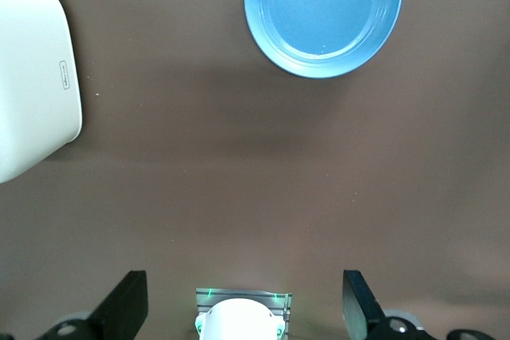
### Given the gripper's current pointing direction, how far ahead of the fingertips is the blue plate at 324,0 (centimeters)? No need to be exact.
29 cm.

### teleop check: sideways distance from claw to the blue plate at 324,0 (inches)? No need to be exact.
Right: 3 in.

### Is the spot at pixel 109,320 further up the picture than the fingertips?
No.

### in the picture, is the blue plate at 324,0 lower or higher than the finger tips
Higher.

